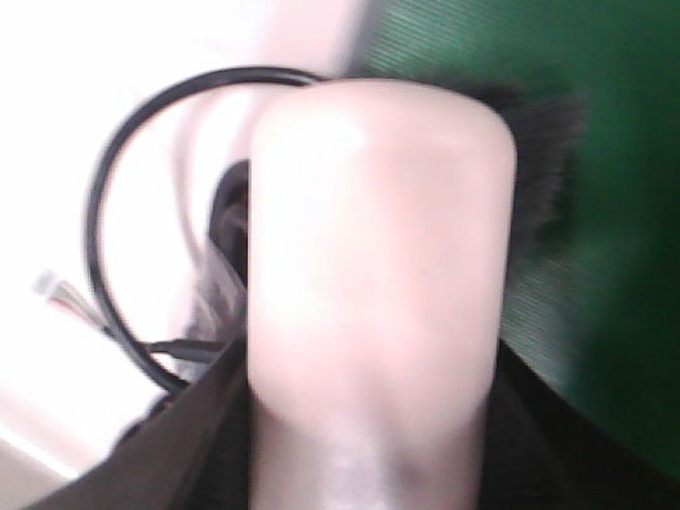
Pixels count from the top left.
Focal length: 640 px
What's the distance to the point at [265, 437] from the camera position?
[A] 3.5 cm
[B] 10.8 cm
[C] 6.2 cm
B
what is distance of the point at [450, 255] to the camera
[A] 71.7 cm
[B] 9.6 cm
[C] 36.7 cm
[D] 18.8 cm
B
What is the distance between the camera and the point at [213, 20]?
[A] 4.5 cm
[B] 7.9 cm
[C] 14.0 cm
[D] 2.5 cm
C
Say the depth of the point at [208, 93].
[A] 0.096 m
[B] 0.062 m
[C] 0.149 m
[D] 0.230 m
C
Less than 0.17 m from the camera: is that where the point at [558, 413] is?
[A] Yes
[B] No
A
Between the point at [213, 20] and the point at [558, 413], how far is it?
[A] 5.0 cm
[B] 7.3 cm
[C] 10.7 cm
C
